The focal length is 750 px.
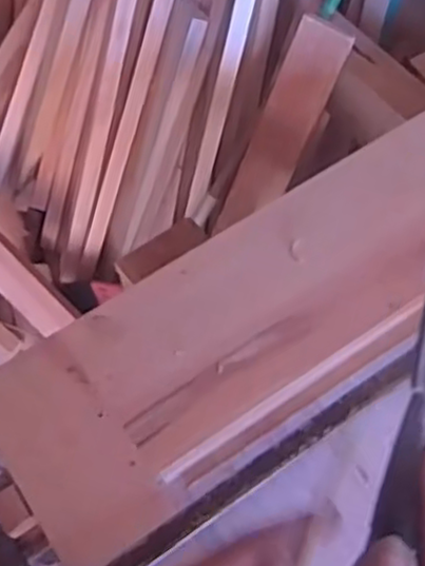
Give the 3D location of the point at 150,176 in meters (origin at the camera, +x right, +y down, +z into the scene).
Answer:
(-0.107, -0.183, 1.340)

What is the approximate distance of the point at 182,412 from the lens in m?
0.765

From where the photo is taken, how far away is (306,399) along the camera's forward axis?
0.762m

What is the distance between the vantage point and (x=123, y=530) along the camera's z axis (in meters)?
0.703

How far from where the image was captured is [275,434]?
2.424 feet

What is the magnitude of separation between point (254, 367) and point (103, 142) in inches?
27.20

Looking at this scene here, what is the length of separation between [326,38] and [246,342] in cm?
49.4

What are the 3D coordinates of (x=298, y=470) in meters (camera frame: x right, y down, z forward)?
(0.083, 0.181, 0.701)

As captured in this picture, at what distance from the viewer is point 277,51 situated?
120.8 centimetres

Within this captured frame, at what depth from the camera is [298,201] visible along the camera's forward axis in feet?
2.890

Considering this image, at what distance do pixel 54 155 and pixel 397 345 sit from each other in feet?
2.967

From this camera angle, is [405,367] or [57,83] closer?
[405,367]

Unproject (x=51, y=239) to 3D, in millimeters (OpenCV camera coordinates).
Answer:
(-334, -86, 1594)

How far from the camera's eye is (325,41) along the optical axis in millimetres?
1062

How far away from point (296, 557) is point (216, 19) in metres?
0.968

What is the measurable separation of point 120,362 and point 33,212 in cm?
85.3

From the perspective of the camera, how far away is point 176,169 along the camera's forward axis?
1.313 metres

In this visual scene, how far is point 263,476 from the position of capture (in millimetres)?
705

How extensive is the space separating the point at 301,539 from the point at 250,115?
3.156 ft
